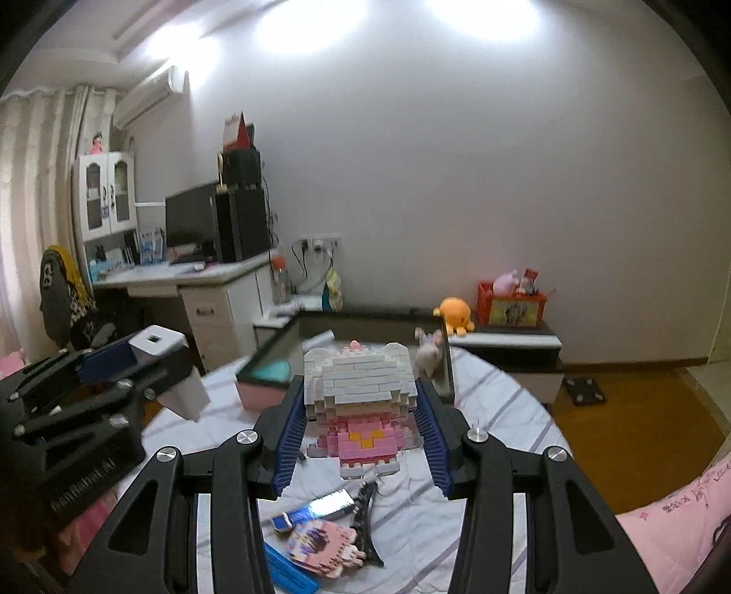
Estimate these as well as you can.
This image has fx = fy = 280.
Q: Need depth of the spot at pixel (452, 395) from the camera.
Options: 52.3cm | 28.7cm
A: 28.7cm
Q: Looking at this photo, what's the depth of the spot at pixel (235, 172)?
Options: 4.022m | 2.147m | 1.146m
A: 1.146m
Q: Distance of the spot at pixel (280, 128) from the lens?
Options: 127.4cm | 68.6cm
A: 127.4cm
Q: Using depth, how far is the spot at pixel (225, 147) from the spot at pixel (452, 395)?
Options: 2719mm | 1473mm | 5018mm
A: 1473mm
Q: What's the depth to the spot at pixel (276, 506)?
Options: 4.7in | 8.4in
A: 8.4in
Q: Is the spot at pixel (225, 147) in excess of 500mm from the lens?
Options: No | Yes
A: Yes
